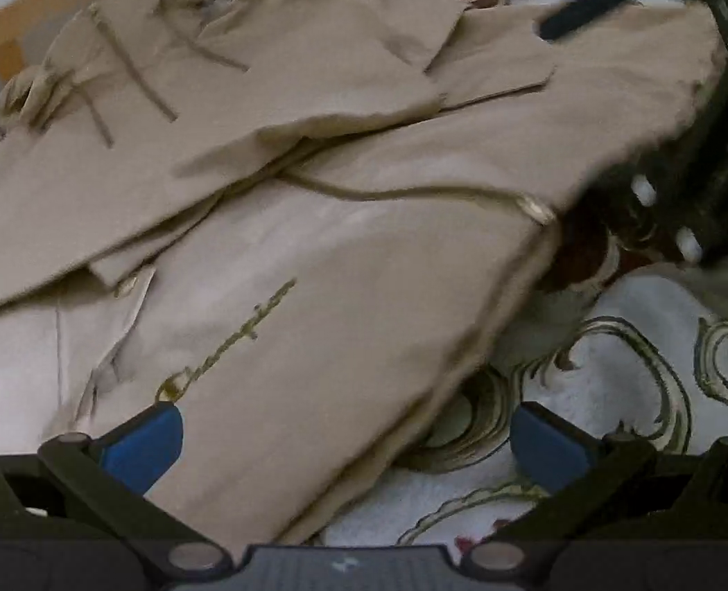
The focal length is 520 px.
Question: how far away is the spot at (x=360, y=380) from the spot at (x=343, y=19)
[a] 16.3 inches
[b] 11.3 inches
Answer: a

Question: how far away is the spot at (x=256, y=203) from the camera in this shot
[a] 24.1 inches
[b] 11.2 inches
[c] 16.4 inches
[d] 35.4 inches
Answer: b

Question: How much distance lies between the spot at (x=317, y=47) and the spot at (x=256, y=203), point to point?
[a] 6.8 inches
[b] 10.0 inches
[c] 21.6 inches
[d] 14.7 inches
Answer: b

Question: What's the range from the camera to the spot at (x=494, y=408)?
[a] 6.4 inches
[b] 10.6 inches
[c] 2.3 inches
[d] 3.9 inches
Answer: a

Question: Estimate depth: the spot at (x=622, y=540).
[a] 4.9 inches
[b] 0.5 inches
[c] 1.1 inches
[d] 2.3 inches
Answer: d

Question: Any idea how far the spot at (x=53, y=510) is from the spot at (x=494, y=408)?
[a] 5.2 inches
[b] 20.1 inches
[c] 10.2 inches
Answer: a

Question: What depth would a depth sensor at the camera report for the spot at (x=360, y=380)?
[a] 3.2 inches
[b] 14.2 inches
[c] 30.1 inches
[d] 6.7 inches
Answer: d

